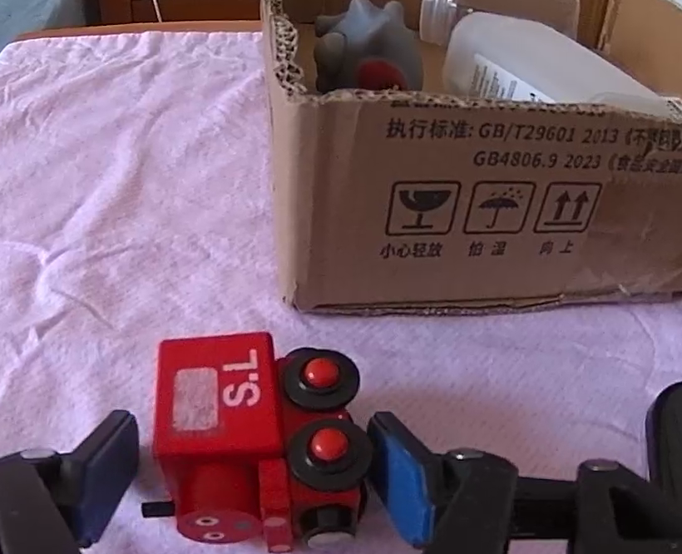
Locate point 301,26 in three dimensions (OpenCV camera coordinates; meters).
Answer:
(-0.021, -0.155, 0.362)

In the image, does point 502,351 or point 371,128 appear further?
point 502,351

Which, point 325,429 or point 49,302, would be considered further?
point 49,302

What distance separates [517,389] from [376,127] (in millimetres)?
91

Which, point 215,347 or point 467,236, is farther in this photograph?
point 467,236

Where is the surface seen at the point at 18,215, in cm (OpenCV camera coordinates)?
(-12.9, -2.5, 22.6)

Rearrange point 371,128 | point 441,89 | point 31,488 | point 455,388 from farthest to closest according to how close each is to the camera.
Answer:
1. point 441,89
2. point 455,388
3. point 371,128
4. point 31,488

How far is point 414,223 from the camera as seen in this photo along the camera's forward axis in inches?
7.02

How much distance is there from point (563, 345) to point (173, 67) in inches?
10.20

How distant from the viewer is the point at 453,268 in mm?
193

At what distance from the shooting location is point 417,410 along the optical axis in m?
0.18

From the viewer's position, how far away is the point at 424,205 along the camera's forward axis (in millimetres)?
174

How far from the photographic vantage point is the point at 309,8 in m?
0.36

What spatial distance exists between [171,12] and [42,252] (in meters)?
0.73

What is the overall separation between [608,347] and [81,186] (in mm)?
216

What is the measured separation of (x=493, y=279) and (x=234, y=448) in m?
0.11

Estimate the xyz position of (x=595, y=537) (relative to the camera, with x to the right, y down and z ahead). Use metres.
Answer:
(0.036, 0.035, 0.075)

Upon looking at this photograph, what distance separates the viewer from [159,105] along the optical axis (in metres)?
0.30

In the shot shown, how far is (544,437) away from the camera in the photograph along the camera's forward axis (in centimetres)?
17.4

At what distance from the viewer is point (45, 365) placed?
172 mm

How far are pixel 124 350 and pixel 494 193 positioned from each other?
0.12 m

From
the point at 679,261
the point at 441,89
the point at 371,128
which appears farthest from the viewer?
the point at 441,89

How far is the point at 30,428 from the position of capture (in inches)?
6.14
